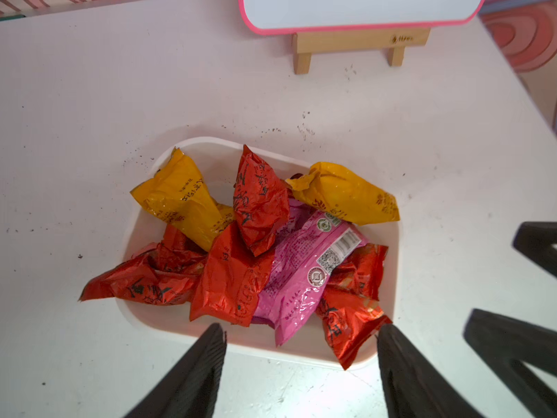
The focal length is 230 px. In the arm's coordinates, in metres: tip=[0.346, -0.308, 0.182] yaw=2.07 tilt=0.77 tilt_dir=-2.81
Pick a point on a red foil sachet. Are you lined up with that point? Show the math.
Red foil sachet: pixel (261, 205)
Spot straight below the gripper: (278, 306)
Error right in the picture ≈ -0.019 m
Error up in the picture ≈ 0.078 m
Picture right, in the arm's axes = (cos(yaw), sin(yaw)) = (cos(2.07), sin(2.07)) = (-0.479, 0.878)
Picture up, in the arm's axes = (-sin(yaw), cos(yaw)) = (-0.878, -0.479)
Move = error right * picture right + error up * picture up = -0.019 * (-0.479, 0.878) + 0.078 * (-0.878, -0.479) = (-0.059, -0.054) m
Target = tip + move = (0.346, -0.308) + (-0.059, -0.054) = (0.287, -0.362) m
Distance to move = sqrt((-0.059)^2 + (-0.054)^2) = 0.080 m
Lined up (within 0.02 m)? 0.080 >= 0.02, so no
